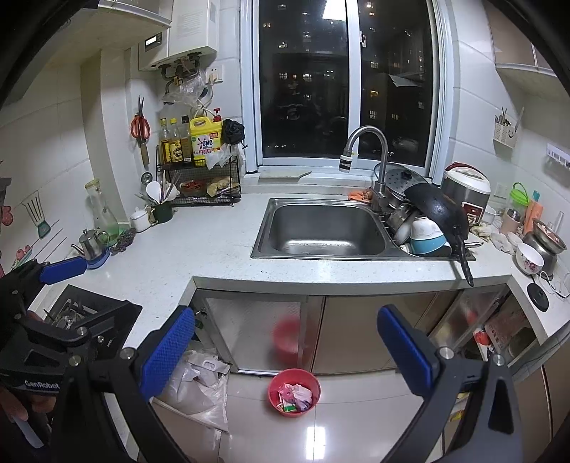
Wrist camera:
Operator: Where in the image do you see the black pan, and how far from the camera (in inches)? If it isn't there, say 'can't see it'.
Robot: <438, 210>, 20.5 inches
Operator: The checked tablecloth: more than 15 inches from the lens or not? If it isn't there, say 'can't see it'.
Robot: can't see it
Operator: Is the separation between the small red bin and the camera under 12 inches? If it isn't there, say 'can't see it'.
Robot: No.
